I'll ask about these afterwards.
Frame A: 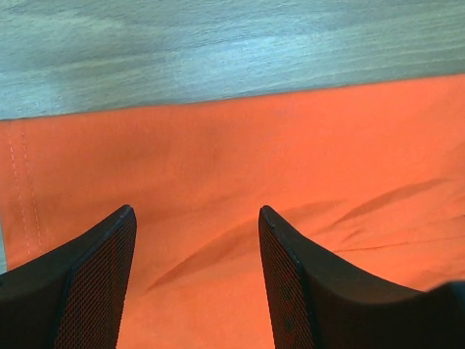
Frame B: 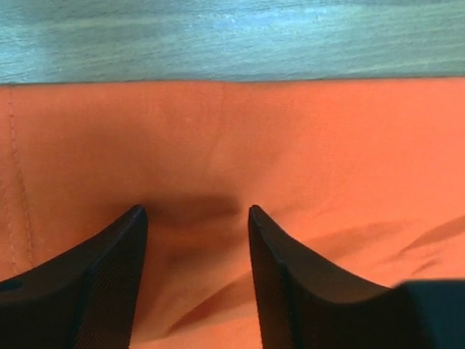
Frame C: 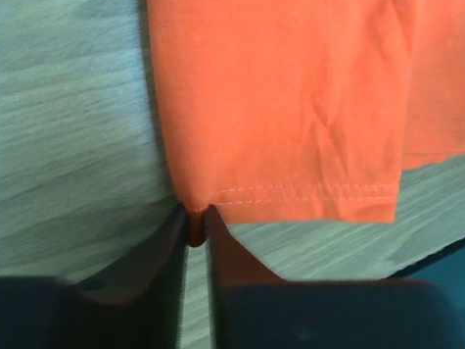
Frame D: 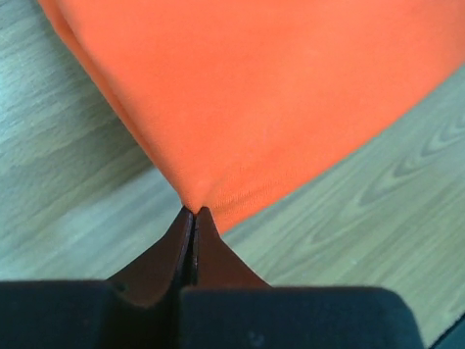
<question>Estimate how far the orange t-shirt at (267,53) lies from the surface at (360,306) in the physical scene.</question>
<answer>6.2 inches</answer>
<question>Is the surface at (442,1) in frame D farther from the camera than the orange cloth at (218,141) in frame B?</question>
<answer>Yes</answer>
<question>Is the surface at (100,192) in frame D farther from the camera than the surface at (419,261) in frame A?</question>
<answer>No</answer>
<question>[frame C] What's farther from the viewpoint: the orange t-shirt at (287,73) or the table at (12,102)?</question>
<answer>The orange t-shirt</answer>
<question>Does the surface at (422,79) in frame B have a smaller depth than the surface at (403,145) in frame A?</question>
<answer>Yes</answer>
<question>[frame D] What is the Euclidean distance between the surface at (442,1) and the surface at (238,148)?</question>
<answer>5.2 inches</answer>
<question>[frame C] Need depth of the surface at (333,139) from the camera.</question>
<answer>6.0 inches</answer>
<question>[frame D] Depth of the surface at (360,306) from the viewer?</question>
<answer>1.3 inches</answer>
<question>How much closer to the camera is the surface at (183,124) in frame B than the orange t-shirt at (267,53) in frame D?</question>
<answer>1.2 inches</answer>
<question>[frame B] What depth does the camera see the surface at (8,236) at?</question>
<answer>5.3 inches</answer>
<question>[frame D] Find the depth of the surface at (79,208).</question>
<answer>7.4 inches</answer>
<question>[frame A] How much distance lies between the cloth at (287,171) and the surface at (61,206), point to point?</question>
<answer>5.1 inches</answer>
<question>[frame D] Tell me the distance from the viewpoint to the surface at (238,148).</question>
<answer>6.1 inches</answer>
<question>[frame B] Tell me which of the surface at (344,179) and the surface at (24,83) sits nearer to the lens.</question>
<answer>The surface at (24,83)</answer>
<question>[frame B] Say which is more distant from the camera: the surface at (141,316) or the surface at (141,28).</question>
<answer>The surface at (141,316)</answer>
